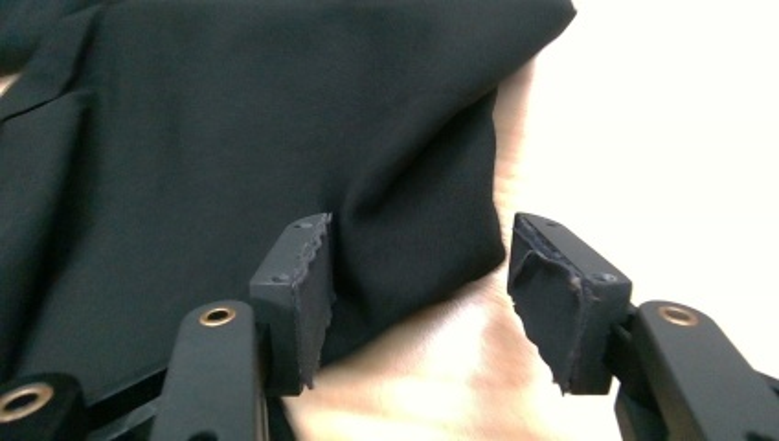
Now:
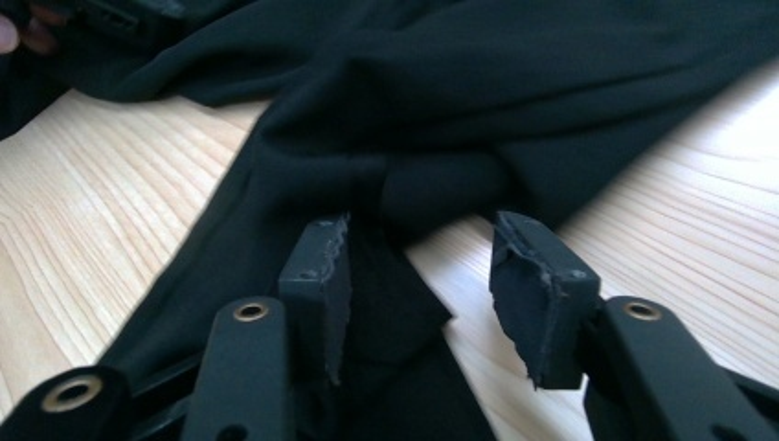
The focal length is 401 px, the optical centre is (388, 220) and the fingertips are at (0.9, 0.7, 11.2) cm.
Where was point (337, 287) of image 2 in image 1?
out of view
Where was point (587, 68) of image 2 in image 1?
[243, 0]
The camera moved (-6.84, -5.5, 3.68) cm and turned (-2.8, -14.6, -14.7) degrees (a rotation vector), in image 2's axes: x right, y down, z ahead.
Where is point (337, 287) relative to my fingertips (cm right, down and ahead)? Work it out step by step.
Match in image 1: out of view, so can't triangulate
Depth ≈ 8.3 cm
Right of the camera = (x - centre x) · depth / focal length = (337 - 388) · 8.3 / 401 = -1.1 cm
Down from the camera = (y - centre y) · depth / focal length = (287 - 220) · 8.3 / 401 = 1.4 cm
From the fingertips = (right, down, depth) - fingertips = (-1.1, 1.4, 8.3) - (0.9, 0.7, 11.2) = (-2.0, 0.7, -2.9) cm
If I closed now, would that point be between the fingertips? maybe
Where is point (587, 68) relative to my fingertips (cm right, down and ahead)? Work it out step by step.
Match in image 1: (243, 0)
Lens distortion: small
Without the rotation = (243, 0) rotated by (2.8, 14.6, 14.7) degrees = (408, -33)
Shift in x = 408 - 587 = -179 px
Pixels from centre = 408 - 388 = 20 px
Depth = (focal length · move right - pixels from centre · move ahead) / shift = (401 · (-6.84) - 20 · 3.68) / (-179) = (-2742.84 - 73.6) / (-179) = -2816.44 / (-179) = 15.7 cm
Right of the camera = (x - centre x) · depth / focal length = (587 - 388) · 15.7 / 401 = 7.8 cm
Down from the camera = (y - centre y) · depth / focal length = (68 - 220) · 15.7 / 401 = -6.0 cm
From the fingertips = (right, down, depth) - fingertips = (7.8, -6.0, 15.7) - (0.9, 0.7, 11.2) = (6.9, -6.7, 4.5) cm
If I closed now, would that point be between the fingertips? no
